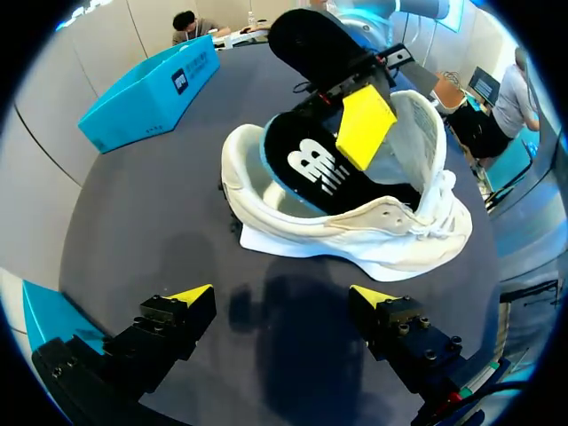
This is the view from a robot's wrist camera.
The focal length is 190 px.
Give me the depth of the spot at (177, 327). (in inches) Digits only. 2.2
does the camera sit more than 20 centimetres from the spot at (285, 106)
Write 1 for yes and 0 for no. 1
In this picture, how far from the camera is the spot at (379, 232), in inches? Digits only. 4.4
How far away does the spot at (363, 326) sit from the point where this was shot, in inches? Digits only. 3.5
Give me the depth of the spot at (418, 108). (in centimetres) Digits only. 7.1
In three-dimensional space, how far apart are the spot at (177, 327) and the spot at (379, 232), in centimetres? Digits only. 12.4
